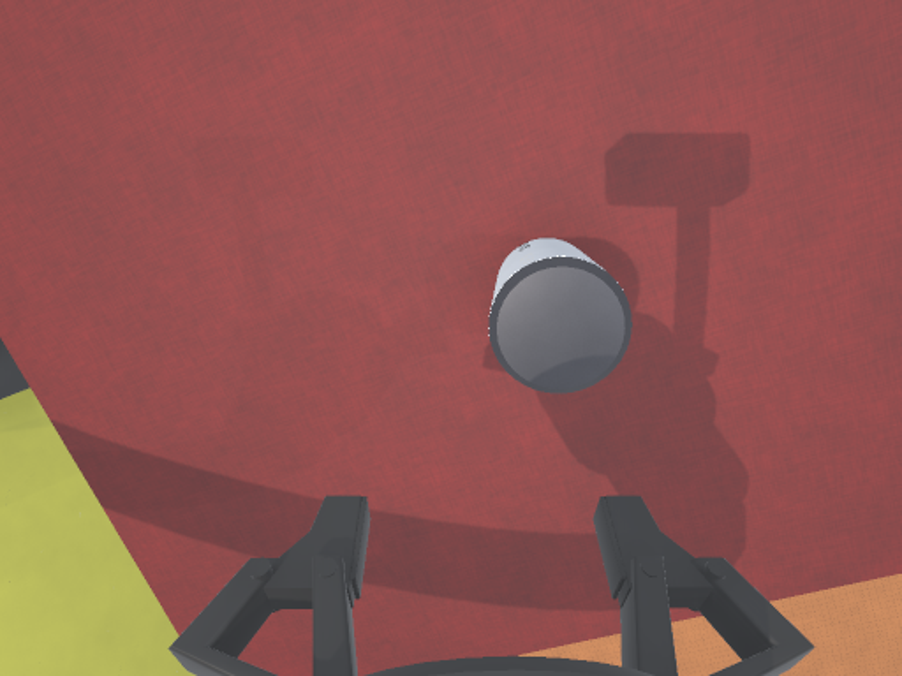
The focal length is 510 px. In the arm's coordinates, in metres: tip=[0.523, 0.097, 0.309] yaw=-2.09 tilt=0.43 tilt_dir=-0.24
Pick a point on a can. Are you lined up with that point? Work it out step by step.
Can: pixel (557, 317)
Spot straight below the gripper: (502, 315)
Offset right in the picture ≈ 0.027 m
Offset up in the picture ≈ 0.027 m
Picture right, in the arm's axes = (cos(yaw), sin(yaw)) = (cos(-2.09), sin(-2.09)) = (-0.496, -0.868)
Picture up, in the arm's axes = (-sin(yaw), cos(yaw)) = (0.868, -0.496)
Move = offset right × picture right + offset up × picture up = 0.027 × (-0.496, -0.868) + 0.027 × (0.868, -0.496) = (0.010, -0.037) m
Goal = tip + move = (0.523, 0.097) + (0.010, -0.037) = (0.533, 0.060) m
Distance to move = √(0.010² + (-0.037)²) = 0.038 m
Lined up (within 0.02 m)? 0.038 ≥ 0.02, so no
